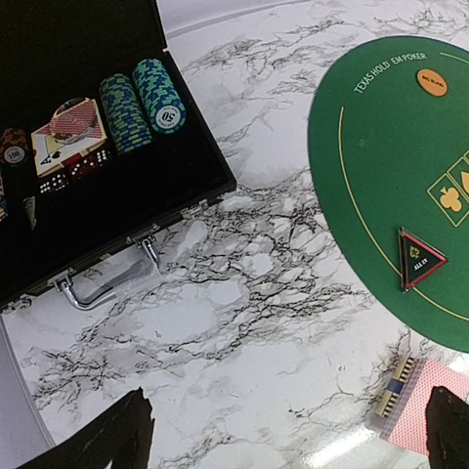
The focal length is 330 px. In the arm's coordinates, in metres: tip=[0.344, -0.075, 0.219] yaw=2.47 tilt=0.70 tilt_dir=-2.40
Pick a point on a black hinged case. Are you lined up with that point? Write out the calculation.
Black hinged case: pixel (38, 54)
Where the gripper would land if it went straight down: (259, 355)
Error right in the picture ≈ -0.250 m
Error up in the picture ≈ 0.288 m
Picture right, in the arm's axes = (cos(yaw), sin(yaw)) = (cos(2.47), sin(2.47)) = (-0.783, 0.622)
Picture up, in the arm's axes = (-sin(yaw), cos(yaw)) = (-0.622, -0.783)
Move = error right · picture right + error up · picture up = -0.250 · (-0.783, 0.622) + 0.288 · (-0.622, -0.783) = (0.017, -0.381) m
New position = tip + move = (0.344, -0.075) + (0.017, -0.381) = (0.361, -0.456) m
Length of the move = √(0.017² + (-0.381)²) = 0.381 m
Lined up (within 0.02 m)? 0.381 ≥ 0.02, so no
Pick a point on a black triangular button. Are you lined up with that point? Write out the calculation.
Black triangular button: pixel (420, 259)
Where the gripper would land if it went straight down: (259, 355)
Error right in the picture ≈ 0.171 m
Error up in the picture ≈ 0.091 m
Picture right, in the arm's axes = (cos(yaw), sin(yaw)) = (cos(2.47), sin(2.47)) = (-0.783, 0.622)
Picture up, in the arm's axes = (-sin(yaw), cos(yaw)) = (-0.622, -0.783)
Move = error right · picture right + error up · picture up = 0.171 · (-0.783, 0.622) + 0.091 · (-0.622, -0.783) = (-0.190, 0.035) m
New position = tip + move = (0.344, -0.075) + (-0.190, 0.035) = (0.154, -0.040) m
Length of the move = √((-0.190)² + 0.035²) = 0.193 m
Lined up (within 0.02 m)? 0.193 ≥ 0.02, so no
